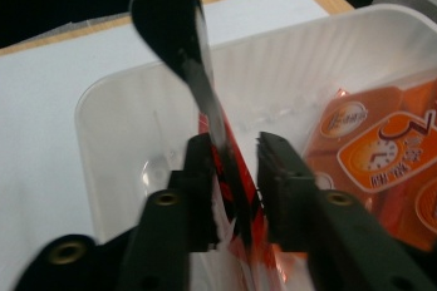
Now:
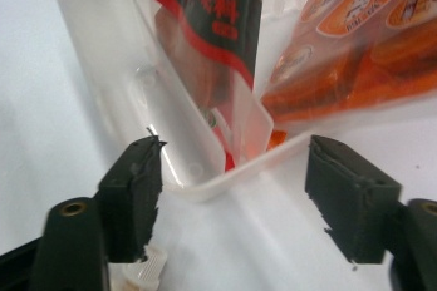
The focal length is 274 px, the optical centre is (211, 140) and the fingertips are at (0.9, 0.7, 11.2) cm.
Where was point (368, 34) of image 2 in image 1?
[395, 209]
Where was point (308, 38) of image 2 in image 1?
[328, 162]
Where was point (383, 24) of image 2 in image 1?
[413, 207]
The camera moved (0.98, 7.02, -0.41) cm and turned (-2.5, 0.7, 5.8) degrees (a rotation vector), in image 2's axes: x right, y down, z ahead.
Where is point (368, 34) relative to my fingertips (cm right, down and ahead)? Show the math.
Same point in image 1: (395, 209)
Lens distortion: small
Corrected for the turn = (395, 209) rotated by (2.5, -0.7, -5.8) degrees = (394, 178)
Disparity in y = 178 - 34 = 144 px
Pixels from centre = 178 - 140 = 38 px
Depth = (focal length * move down - pixels from centre * move ahead) / disparity = (274 * 7.02 - 38 * (-0.41)) / 144 = (1923.48 - (-15.58)) / 144 = 1939.06 / 144 = 13.5 cm
Right of the camera = (x - centre x) * depth / focal length = (368 - 211) * 13.5 / 274 = 7.7 cm
Down from the camera = (y - centre y) * depth / focal length = (34 - 140) * 13.5 / 274 = -5.2 cm
Offset = (right, down, depth) - fingertips = (7.7, -5.2, 13.5) - (0.9, 0.7, 11.2) = (6.8, -5.9, 2.3) cm
Would closing now pinch that exact spot? no
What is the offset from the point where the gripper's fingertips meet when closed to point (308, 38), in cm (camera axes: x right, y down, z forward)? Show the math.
Same point in image 1: (328, 162)
Lens distortion: small
Corrected for the turn = (328, 162) rotated by (2.5, -0.7, -5.8) degrees = (325, 138)
Disparity in y = 138 - 38 = 100 px
Pixels from centre = 138 - 140 = -2 px
Depth = (focal length * move down - pixels from centre * move ahead) / disparity = (274 * 7.02 - (-2) * (-0.41)) / 100 = (1923.48 - 0.82) / 100 = 1922.66 / 100 = 19.2 cm
Right of the camera = (x - centre x) * depth / focal length = (308 - 211) * 19.2 / 274 = 6.8 cm
Down from the camera = (y - centre y) * depth / focal length = (38 - 140) * 19.2 / 274 = -7.1 cm
Offset = (right, down, depth) - fingertips = (6.8, -7.1, 19.2) - (0.9, 0.7, 11.2) = (5.9, -7.8, 8.0) cm
Would closing now pinch that exact spot? no
